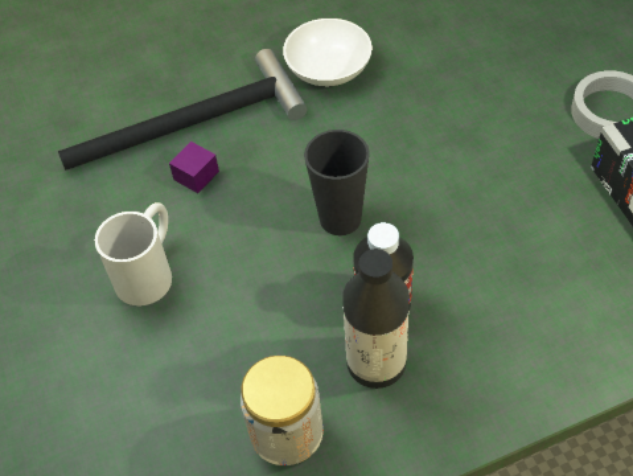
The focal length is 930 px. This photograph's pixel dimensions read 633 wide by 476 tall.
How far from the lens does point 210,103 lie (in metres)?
1.17

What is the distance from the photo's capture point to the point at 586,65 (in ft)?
3.95

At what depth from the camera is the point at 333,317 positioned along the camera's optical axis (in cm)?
100.4

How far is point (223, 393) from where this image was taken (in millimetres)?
959

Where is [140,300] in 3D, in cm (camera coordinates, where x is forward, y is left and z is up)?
(101.9, 19.2, -6.9)

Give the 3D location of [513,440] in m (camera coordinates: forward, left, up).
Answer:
(0.911, -0.194, -0.200)

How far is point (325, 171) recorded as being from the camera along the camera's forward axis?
104.6 centimetres

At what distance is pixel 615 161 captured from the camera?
3.425 feet

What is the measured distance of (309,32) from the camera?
4.050 ft

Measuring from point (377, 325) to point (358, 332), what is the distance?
0.03 metres

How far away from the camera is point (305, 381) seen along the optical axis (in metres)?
0.85

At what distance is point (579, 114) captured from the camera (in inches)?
44.55

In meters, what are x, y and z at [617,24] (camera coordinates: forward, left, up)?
(1.245, -0.404, 0.286)
